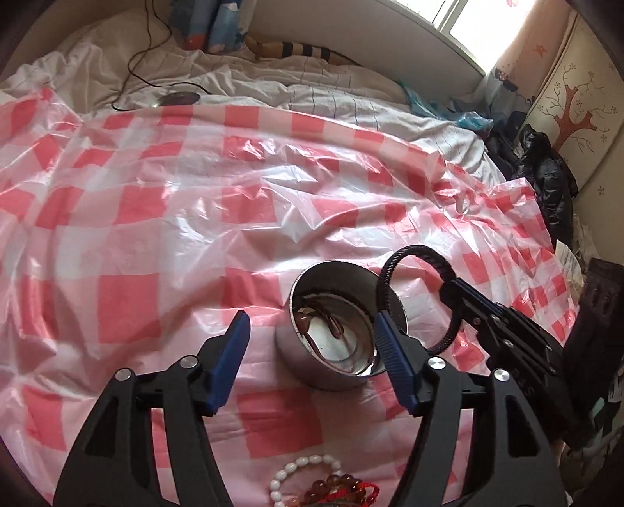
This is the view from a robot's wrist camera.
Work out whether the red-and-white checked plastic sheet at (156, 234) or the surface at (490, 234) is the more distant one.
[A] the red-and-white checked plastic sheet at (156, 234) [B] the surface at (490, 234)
[B] the surface at (490, 234)
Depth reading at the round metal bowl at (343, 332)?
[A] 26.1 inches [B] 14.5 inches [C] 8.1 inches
[C] 8.1 inches
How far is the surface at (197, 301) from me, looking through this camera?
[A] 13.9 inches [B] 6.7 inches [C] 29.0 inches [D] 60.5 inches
[B] 6.7 inches
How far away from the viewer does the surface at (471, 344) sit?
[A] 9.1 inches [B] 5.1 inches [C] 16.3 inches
[A] 9.1 inches
